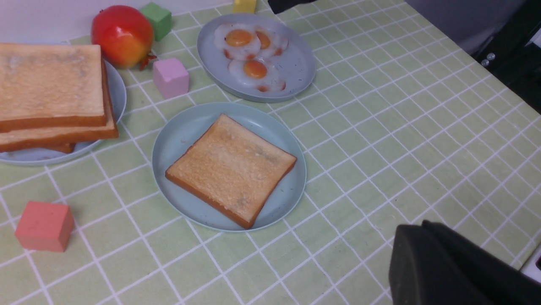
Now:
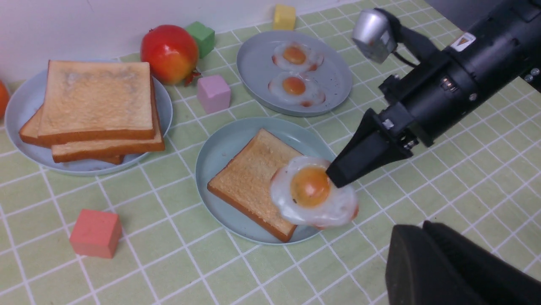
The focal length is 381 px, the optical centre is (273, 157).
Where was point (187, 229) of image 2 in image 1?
[145, 219]
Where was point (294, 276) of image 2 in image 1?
[256, 263]
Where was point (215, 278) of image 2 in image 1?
[174, 268]
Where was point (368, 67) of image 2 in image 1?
[331, 52]
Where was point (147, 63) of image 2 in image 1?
[98, 46]
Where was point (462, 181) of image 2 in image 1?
[421, 164]
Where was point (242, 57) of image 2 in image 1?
[202, 41]
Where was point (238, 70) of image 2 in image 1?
[198, 53]
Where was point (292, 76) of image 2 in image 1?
[253, 60]
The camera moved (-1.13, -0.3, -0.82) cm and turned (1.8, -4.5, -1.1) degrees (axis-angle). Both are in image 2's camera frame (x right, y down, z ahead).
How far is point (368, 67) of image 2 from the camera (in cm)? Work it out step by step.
In image 1: (331, 52)
Lens distortion: small
With the camera's turn undone = (331, 52) rotated by (-1.8, 4.5, 1.1) degrees = (363, 65)
Shift in x = 363 - 368 = -5 px, too small to triangulate
Depth ~ 71.5 cm
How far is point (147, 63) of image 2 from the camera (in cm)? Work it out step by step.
In image 1: (98, 46)
Lens distortion: small
With the camera's turn undone = (98, 46) rotated by (-1.8, 4.5, 1.1) degrees = (136, 59)
Shift in x = 136 - 147 = -11 px
Pixels from centre = 136 - 273 = -137 px
Depth = (focal length * move right - pixels from centre * move ahead) / shift = (381 * (-1.13) - (-137) * (-0.82)) / (-11) = (-430.53 - 112.34) / (-11) = -542.87 / (-11) = 49.4 cm
